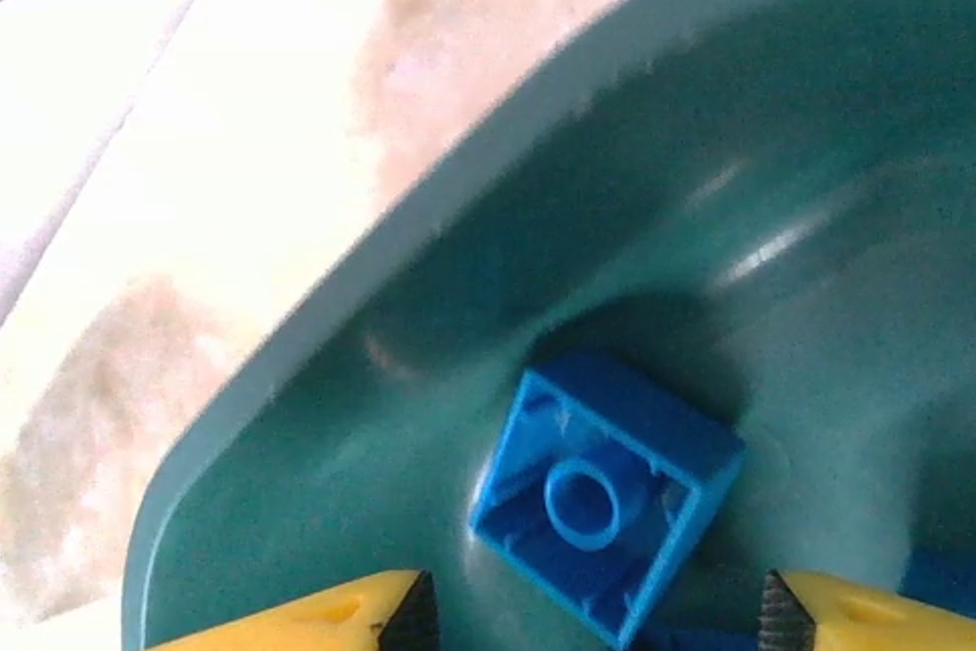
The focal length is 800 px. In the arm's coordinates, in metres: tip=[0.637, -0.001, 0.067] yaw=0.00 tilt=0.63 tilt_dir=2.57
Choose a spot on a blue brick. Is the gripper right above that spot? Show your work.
Blue brick: at (607, 494)
Going straight down, the gripper lands at: (699, 529)
Offset right in the image ≈ -0.016 m
Offset up in the image ≈ 0.003 m
Image right, in the arm's axes = (cos(yaw), sin(yaw)) = (cos(0.00), sin(0.00)) = (1.000, 0.000)
Image up, in the arm's axes = (-sin(yaw), cos(yaw)) = (0.000, 1.000)
Move = offset right * image right + offset up * image up = -0.016 * (1.000, 0.000) + 0.003 * (0.000, 1.000) = (-0.016, 0.003) m
New position = tip + move = (0.637, -0.001) + (-0.016, 0.003) = (0.621, 0.002) m
Length of the move = sqrt((-0.016)^2 + 0.003^2) = 0.016 m
Lined up (within 0.02 m)? 0.016 < 0.02, so yes
